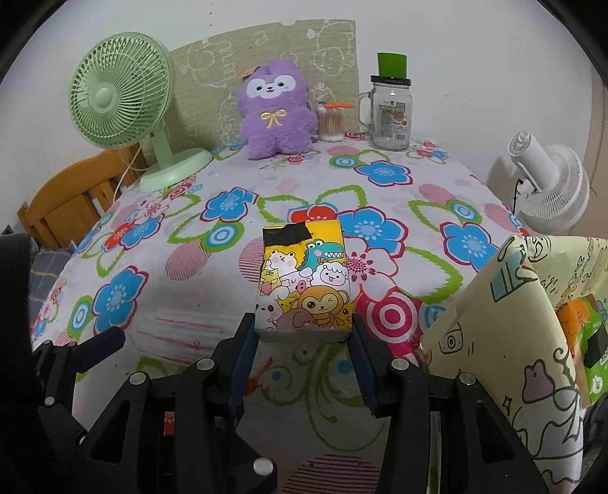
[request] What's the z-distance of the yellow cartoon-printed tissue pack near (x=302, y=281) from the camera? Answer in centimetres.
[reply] 12.2 cm
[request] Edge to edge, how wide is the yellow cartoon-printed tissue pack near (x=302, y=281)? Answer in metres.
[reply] 0.047 m
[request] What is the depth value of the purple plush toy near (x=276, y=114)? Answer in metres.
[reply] 0.338 m
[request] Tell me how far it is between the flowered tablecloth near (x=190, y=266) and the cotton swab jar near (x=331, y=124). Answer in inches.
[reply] 14.4 in
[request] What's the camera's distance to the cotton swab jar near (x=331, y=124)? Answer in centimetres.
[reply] 39.5 cm
